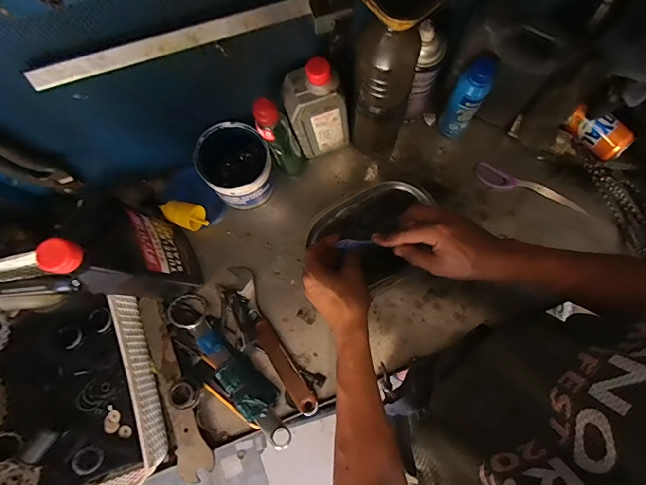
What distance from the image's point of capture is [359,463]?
368 millimetres

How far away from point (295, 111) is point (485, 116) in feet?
1.098

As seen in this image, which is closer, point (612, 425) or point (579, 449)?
point (612, 425)

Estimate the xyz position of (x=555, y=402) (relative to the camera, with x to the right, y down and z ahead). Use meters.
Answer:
(0.173, 0.119, 0.253)

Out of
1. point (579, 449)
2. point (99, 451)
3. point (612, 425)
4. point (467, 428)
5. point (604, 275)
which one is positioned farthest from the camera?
point (99, 451)

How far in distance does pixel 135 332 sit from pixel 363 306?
0.340 metres

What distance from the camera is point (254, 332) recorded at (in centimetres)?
55.4

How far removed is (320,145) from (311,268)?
0.715 ft

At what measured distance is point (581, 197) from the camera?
56.0 cm

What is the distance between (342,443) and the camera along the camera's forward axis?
0.383 m

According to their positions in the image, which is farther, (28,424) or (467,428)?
(28,424)

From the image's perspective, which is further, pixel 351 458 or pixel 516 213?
pixel 516 213

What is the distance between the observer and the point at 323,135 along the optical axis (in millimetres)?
557

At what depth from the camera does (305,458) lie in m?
1.307

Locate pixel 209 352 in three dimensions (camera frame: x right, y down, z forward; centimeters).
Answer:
(-15.7, 15.6, 54.7)

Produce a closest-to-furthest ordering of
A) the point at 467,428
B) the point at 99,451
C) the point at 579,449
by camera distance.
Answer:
1. the point at 579,449
2. the point at 467,428
3. the point at 99,451

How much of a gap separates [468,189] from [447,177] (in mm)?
40

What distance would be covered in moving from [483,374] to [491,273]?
11.6 cm

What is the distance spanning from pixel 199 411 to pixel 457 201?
50.8 centimetres

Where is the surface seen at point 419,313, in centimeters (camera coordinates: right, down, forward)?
(14.9, 10.8, 54.8)

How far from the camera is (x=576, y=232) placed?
1.805 ft

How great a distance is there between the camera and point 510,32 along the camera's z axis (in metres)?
0.443

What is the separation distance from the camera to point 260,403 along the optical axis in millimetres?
502
